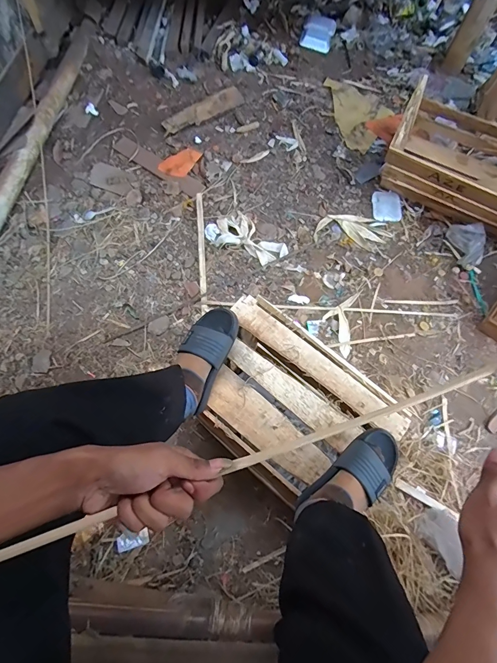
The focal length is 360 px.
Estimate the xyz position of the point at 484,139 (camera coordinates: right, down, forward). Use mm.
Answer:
(1102, -895, 1666)

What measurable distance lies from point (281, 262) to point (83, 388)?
3.862 ft

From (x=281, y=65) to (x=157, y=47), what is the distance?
71.0 cm

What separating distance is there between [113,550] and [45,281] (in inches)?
41.17

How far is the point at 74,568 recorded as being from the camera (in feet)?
3.328

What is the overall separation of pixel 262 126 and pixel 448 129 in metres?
0.932

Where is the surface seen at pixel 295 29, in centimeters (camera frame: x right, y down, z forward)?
(29.0, -185.8, 219.3)

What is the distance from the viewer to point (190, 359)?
785 millimetres

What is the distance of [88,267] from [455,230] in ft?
5.185

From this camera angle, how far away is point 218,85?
194.5 cm

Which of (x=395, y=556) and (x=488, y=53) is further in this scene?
(x=488, y=53)

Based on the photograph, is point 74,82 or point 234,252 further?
point 74,82

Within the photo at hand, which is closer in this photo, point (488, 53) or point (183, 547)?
point (183, 547)

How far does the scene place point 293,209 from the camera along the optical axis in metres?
1.635

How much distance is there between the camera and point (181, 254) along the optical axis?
4.991 ft

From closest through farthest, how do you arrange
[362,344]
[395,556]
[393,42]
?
[395,556], [362,344], [393,42]

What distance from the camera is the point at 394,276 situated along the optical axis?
4.941 feet

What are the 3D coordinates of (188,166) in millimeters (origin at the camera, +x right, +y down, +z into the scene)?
(-287, -792, 1716)

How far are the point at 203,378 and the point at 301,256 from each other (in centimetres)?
92.0

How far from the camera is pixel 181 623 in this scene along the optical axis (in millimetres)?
795

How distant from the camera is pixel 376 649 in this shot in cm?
35.1

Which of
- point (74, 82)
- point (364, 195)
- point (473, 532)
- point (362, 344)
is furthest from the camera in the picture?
point (74, 82)

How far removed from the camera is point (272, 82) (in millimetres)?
1977
